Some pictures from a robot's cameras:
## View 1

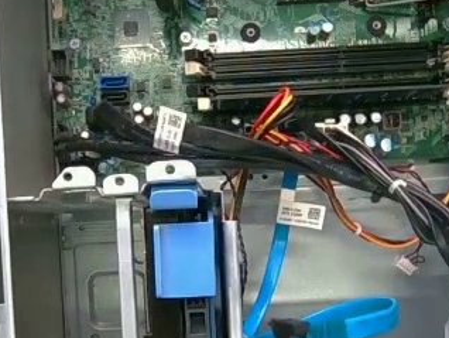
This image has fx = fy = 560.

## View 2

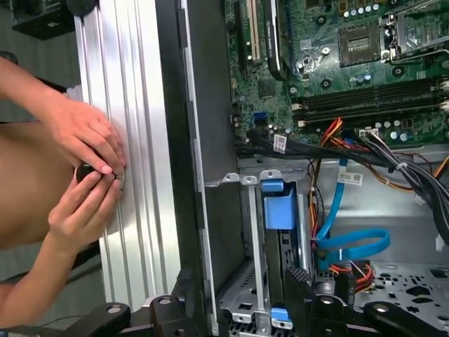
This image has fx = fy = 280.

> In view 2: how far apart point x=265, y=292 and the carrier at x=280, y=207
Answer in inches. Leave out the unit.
3.0
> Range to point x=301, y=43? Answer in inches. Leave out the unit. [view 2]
13.3
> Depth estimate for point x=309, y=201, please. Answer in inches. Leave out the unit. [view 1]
11.9
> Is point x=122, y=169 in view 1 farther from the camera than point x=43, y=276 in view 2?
no
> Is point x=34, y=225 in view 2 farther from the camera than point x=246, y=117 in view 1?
yes
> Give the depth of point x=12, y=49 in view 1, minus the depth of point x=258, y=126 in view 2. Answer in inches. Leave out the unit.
-3.9
